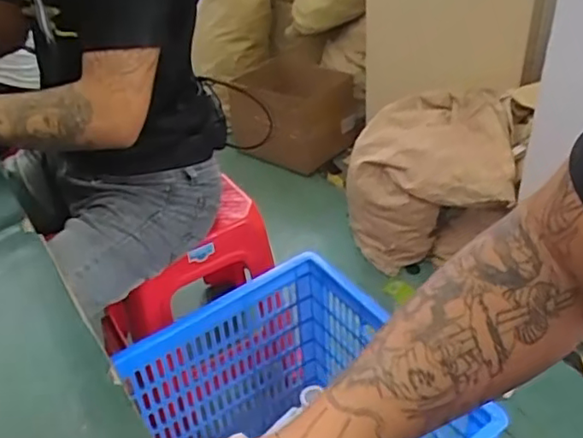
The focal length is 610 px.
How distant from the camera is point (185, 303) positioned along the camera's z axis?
1.632 meters

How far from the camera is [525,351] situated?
15.30 inches

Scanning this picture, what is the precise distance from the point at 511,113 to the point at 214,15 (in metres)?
1.270

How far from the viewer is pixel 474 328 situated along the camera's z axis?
385 millimetres

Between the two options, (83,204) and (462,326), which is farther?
(83,204)

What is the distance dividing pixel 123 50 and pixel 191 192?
0.338 m

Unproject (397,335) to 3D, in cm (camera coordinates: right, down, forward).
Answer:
(6.8, 7.6, 39.4)

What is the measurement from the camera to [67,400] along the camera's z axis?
1.636 feet

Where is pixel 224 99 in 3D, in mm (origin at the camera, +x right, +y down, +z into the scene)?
(-261, -464, 2366)

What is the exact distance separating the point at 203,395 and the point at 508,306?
0.854 meters

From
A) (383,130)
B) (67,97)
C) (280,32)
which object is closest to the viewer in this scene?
(67,97)

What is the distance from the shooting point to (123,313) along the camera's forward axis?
4.509 feet

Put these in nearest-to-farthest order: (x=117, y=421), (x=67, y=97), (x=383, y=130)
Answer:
(x=117, y=421) → (x=67, y=97) → (x=383, y=130)

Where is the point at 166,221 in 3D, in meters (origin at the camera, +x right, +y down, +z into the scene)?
(-0.207, 0.004, 1.004)

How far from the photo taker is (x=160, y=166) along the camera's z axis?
0.991m

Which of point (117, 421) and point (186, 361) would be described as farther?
point (186, 361)

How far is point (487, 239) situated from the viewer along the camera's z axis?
427 mm

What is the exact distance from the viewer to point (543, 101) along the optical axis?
131.1 cm

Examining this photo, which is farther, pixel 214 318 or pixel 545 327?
pixel 214 318

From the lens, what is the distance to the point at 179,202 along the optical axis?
3.346 feet

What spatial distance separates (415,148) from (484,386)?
126.4 cm

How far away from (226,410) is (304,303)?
0.265 metres

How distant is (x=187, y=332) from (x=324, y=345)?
0.326 metres
